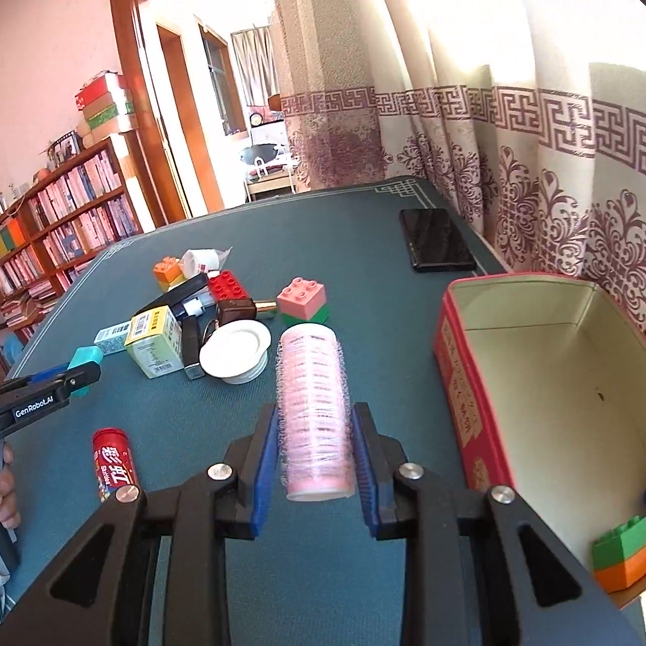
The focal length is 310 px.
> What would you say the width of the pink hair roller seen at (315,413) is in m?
Roughly 0.028 m
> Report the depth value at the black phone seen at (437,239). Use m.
Roughly 0.370 m
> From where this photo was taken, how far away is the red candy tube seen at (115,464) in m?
Roughly 0.191 m
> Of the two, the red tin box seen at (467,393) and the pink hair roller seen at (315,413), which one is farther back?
The red tin box
